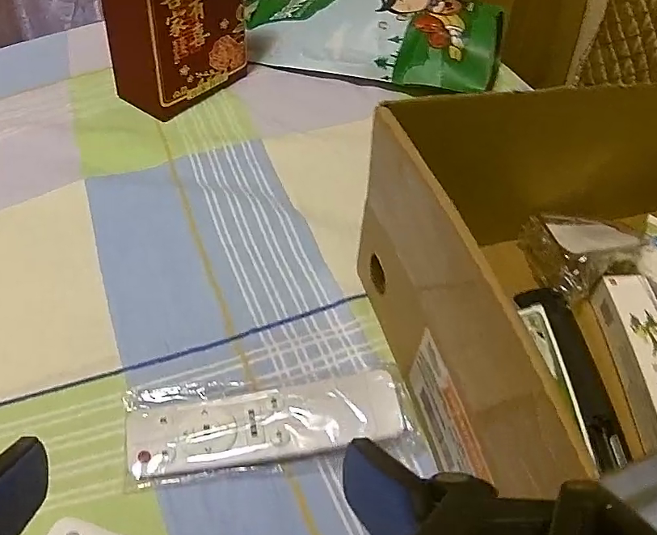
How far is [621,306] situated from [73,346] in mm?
346

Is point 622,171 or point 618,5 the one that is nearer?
point 622,171

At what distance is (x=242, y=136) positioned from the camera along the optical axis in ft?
1.573

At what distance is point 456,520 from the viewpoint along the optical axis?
0.284ft

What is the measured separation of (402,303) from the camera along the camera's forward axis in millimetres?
323

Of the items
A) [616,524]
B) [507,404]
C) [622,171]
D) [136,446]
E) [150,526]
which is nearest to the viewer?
[616,524]

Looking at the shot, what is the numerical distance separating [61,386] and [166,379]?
6.2 centimetres

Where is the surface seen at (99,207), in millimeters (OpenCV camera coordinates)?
(-165, -45, 415)

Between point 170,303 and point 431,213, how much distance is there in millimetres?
181

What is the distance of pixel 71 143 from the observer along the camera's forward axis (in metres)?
0.461

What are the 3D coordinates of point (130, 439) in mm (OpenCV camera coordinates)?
(-102, 91, 296)

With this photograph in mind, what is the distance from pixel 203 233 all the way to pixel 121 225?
59mm

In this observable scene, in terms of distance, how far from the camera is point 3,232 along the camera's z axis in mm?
391

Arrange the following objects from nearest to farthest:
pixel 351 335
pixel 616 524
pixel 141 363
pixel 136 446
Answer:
pixel 616 524 < pixel 136 446 < pixel 141 363 < pixel 351 335

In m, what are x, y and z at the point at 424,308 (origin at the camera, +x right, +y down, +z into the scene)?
(0.048, 0.020, 0.295)

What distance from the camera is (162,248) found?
39.4 centimetres

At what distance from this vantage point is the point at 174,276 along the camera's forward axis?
1.243ft

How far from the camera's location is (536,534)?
0.293 ft

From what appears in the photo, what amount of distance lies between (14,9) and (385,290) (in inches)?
54.84

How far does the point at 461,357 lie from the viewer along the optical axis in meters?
0.264

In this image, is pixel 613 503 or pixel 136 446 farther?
pixel 136 446

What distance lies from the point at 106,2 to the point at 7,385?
311mm
